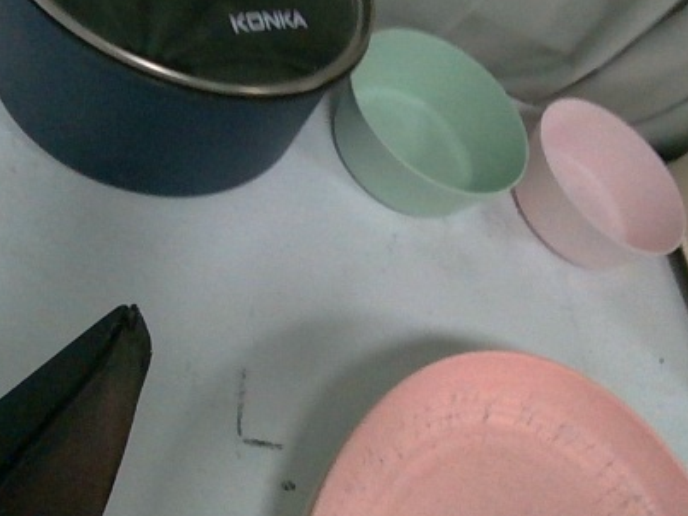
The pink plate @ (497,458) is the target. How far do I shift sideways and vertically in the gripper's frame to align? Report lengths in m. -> 0.057 to the right / 0.203 down
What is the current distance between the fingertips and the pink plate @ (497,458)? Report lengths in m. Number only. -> 0.246
